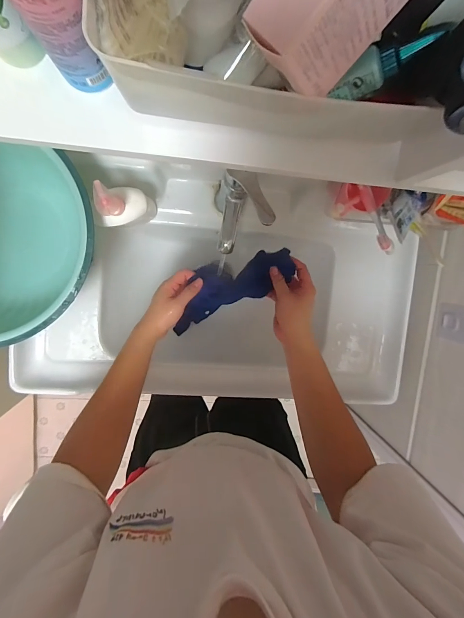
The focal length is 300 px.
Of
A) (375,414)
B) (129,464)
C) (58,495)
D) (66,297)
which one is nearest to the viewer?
(58,495)

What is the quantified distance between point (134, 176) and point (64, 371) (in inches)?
16.16

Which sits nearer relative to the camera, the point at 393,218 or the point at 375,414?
the point at 393,218

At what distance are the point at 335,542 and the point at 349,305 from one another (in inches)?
19.69

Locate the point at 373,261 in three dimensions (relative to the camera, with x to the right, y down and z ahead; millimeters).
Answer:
(310, -108, 661)

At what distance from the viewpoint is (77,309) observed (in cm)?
59.8

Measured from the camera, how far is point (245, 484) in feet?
1.247

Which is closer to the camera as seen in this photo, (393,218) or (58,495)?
(58,495)

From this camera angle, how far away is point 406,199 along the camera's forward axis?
45.5 centimetres

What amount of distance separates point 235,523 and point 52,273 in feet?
1.640

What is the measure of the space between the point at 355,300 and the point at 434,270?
162 mm

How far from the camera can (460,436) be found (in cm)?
54.6

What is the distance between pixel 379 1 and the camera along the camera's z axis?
0.470 ft

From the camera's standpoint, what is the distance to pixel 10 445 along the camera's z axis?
62.91 inches

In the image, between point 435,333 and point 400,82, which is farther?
point 435,333

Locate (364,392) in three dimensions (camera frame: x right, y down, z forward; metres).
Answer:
(0.291, 0.183, 0.679)

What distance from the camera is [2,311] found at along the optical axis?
0.500m

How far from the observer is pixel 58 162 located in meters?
0.403

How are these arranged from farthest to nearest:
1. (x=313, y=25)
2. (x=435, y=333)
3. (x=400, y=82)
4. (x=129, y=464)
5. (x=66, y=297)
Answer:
1. (x=129, y=464)
2. (x=435, y=333)
3. (x=66, y=297)
4. (x=400, y=82)
5. (x=313, y=25)

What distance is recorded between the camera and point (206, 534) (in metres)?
0.297

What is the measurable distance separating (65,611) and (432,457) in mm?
639

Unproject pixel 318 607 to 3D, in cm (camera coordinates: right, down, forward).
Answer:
(6.1, 21.3, 22.7)

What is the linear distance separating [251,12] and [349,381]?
2.239 feet
